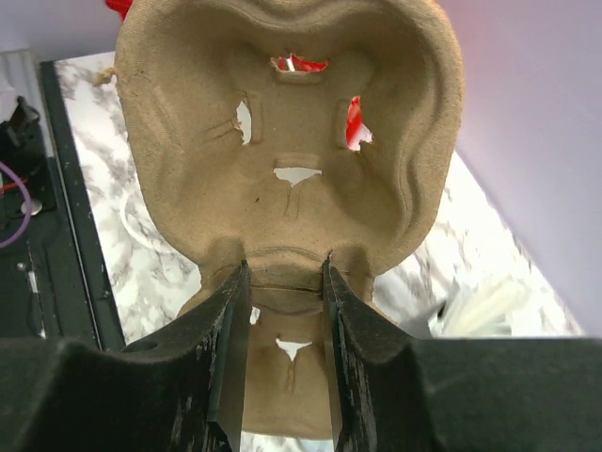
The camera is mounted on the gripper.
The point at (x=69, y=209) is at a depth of 61.4 cm.
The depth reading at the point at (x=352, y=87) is 13.8 cm.
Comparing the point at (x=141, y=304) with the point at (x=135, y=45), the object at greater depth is the point at (x=141, y=304).
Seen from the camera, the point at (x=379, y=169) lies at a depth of 13.4 cm.
